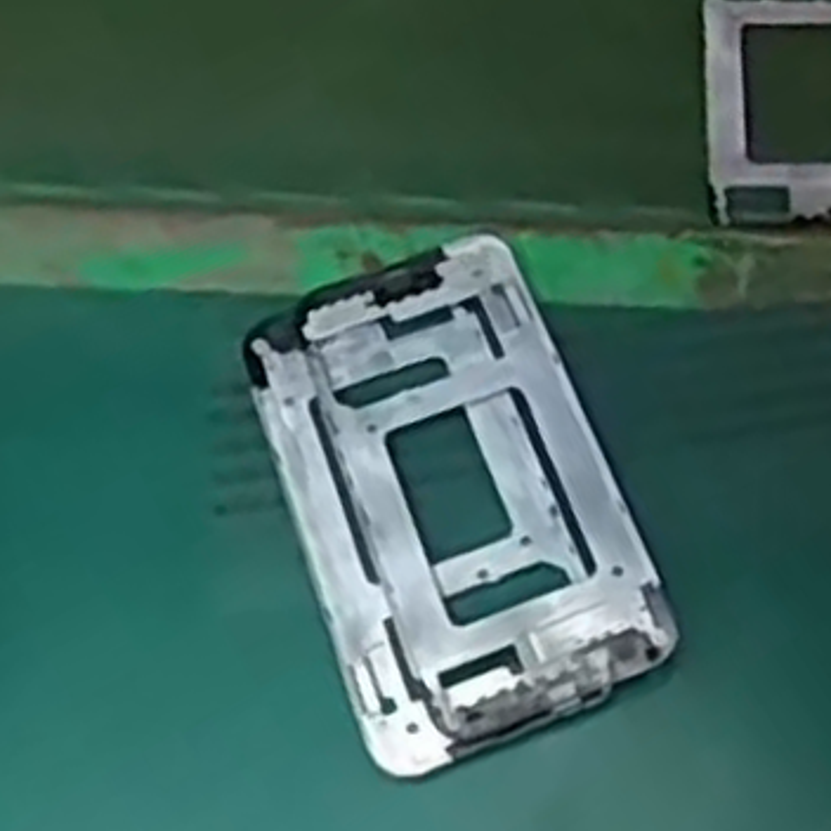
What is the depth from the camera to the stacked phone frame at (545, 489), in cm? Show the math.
Opposite edges: (356, 275), (539, 727)
Physical size across the view ≈ 14.9 cm
Size in the image = sqrt((539 - 356)^2 + (727 - 275)^2) = 488 px
Focal length ≈ 1490 px
Distance from the camera = focal length * physical size / size in the image = 1490 * 14.9 / 488 = 45.5 cm
